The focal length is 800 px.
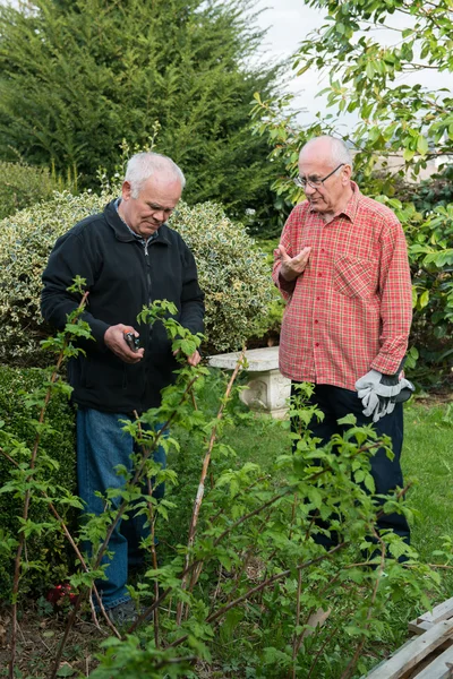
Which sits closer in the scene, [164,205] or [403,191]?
[164,205]

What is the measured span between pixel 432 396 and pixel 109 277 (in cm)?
535

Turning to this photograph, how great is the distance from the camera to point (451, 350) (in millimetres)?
7719

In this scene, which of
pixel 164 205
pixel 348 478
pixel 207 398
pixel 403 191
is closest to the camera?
pixel 348 478

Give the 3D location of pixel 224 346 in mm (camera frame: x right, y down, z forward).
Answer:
(-14, 62, 6766)

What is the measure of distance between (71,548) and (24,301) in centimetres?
282

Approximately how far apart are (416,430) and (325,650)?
12.4 feet

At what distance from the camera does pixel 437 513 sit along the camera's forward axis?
4652mm

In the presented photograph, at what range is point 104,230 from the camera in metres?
3.29

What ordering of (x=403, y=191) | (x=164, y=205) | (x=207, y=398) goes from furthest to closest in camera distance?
(x=403, y=191) > (x=207, y=398) > (x=164, y=205)

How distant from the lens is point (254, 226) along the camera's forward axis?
9.57 m

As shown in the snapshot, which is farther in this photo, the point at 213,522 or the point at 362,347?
the point at 362,347

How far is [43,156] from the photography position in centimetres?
939

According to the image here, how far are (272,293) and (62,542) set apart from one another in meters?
3.95

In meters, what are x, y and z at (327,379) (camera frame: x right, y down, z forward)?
(0.44, 0.18, 3.49)

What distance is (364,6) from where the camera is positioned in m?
5.95

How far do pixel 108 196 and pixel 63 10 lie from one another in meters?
4.20

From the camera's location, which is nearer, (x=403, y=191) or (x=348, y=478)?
(x=348, y=478)

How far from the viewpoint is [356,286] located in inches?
135

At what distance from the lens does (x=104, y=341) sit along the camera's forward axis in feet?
10.1

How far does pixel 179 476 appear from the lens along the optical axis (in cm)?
393

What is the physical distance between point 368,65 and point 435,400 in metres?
3.41

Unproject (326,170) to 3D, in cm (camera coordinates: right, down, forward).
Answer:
(42, -71, 333)
